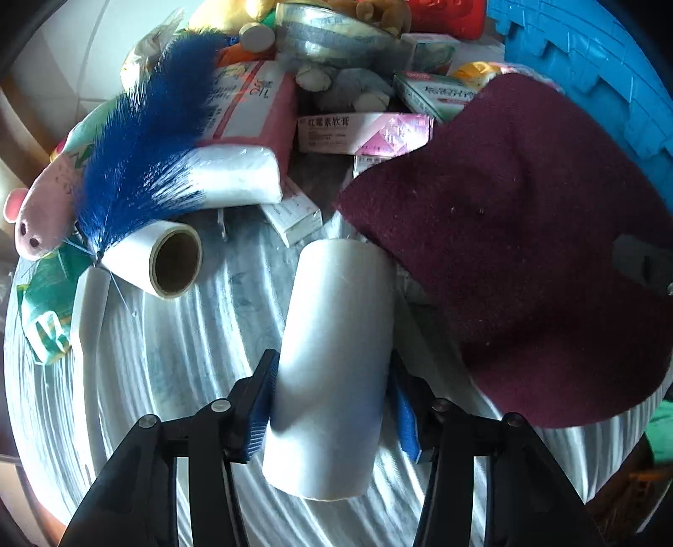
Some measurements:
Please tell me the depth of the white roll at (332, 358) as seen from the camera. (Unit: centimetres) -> Approximately 8.6 cm.
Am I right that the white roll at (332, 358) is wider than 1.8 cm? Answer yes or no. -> Yes.
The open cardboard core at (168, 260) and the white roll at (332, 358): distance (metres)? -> Approximately 0.130 m.
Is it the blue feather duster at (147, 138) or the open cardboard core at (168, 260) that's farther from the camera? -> The open cardboard core.
